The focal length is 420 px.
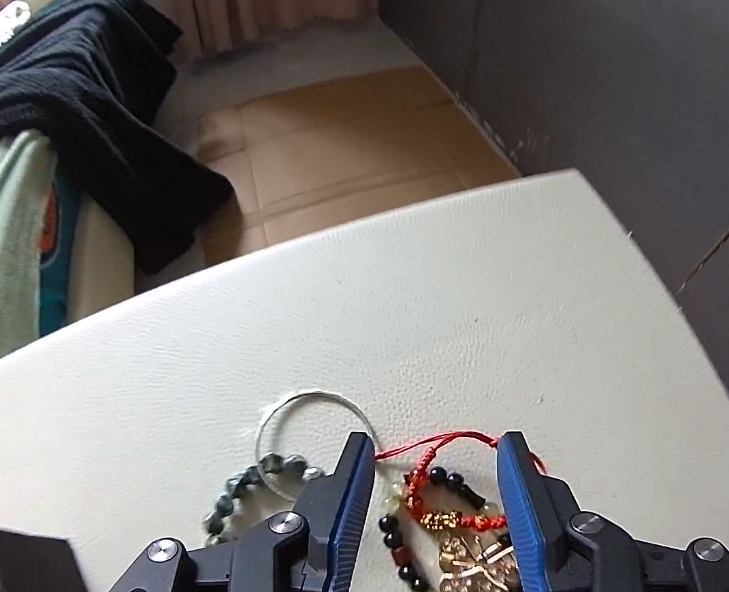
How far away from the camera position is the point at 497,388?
0.17m

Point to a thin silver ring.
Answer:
(314, 407)

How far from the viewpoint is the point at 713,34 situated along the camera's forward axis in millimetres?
306

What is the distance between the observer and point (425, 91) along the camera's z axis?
1.05m

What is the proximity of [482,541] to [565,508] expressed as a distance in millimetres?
92

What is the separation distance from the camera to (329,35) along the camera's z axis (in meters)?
1.27

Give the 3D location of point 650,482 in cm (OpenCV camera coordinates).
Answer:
(12.7, 8.3, 14.3)

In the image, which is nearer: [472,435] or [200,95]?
[472,435]

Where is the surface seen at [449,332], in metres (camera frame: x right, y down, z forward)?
(0.039, 0.017, 0.189)

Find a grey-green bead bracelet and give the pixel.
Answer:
(241, 492)

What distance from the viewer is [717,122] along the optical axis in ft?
1.17

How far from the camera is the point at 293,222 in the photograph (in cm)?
81.5

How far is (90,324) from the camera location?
202 millimetres

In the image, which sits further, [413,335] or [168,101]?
[168,101]

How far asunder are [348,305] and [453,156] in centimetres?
79.9

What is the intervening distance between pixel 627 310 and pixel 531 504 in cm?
16.3

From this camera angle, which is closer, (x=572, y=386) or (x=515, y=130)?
(x=572, y=386)

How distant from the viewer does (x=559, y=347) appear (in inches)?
7.12

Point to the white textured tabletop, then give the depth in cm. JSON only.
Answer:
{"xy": [498, 298], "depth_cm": 19.6}

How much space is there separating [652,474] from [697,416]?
0.04 meters

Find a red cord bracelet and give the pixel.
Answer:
(415, 503)
